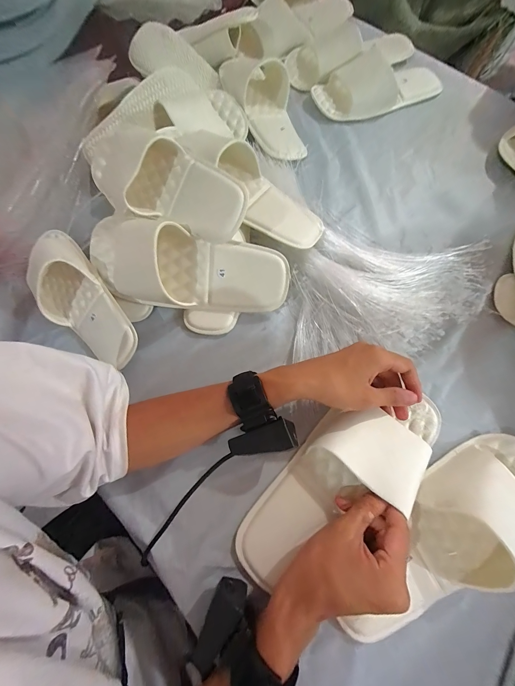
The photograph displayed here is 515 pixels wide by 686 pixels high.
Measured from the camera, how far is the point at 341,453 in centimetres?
28.9

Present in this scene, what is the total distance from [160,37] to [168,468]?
0.708 m

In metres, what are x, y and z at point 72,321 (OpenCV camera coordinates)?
(-0.262, -0.031, 0.384)

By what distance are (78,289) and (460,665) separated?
606 mm

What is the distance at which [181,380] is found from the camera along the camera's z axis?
1.211ft

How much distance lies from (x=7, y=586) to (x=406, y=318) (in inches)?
17.30

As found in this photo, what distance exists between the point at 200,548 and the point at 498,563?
1.051 feet

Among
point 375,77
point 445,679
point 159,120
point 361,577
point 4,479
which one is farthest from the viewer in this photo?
point 375,77

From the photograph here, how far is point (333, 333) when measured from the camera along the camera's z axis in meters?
0.368

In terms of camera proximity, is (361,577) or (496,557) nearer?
(361,577)

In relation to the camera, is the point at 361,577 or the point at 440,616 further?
the point at 440,616

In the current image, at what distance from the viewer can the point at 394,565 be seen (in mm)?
227

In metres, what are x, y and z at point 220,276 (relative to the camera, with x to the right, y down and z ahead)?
(-0.049, -0.088, 0.357)

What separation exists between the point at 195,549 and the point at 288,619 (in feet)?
0.388

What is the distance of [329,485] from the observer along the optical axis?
0.308 m

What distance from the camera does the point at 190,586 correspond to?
0.295 meters

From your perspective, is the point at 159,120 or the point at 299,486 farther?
the point at 159,120

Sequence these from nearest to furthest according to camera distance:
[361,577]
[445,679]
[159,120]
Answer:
[361,577], [445,679], [159,120]

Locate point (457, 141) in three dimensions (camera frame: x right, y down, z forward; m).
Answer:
(0.356, -0.359, 0.482)

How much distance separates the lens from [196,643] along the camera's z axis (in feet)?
0.889

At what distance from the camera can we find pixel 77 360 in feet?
0.923

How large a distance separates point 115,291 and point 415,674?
1.810 feet

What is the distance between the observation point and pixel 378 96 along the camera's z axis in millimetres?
486
